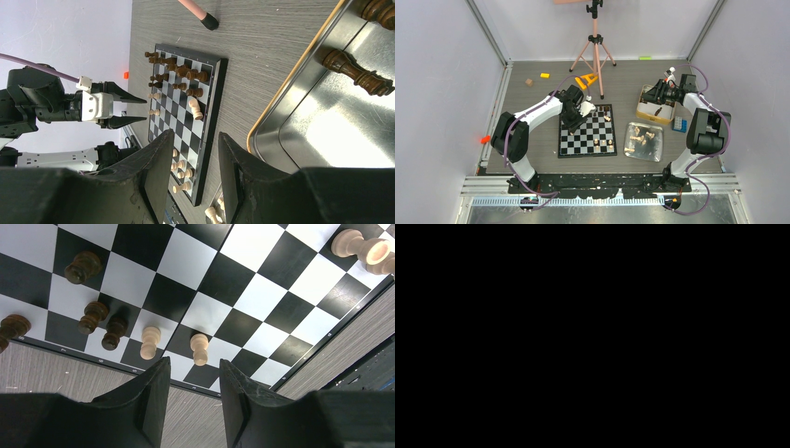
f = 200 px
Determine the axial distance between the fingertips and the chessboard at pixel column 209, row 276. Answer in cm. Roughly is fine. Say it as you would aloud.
five centimetres
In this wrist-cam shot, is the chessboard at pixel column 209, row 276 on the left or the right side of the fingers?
right
